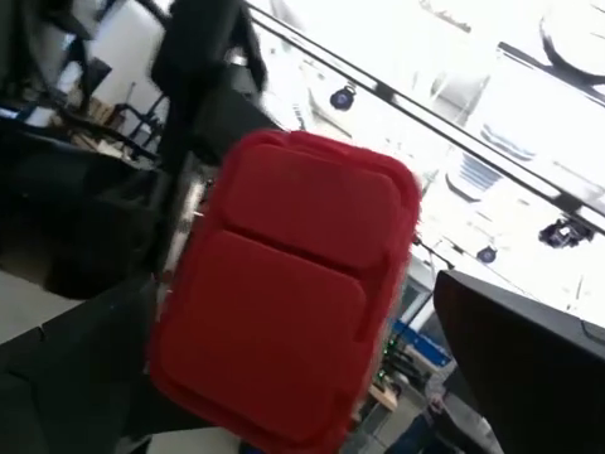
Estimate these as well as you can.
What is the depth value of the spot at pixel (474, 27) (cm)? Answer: around 264.4 cm
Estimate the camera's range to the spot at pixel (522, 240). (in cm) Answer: around 378.9 cm
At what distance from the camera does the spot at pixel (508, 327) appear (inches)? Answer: around 3.6 in
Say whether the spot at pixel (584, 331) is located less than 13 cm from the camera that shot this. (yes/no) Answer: yes
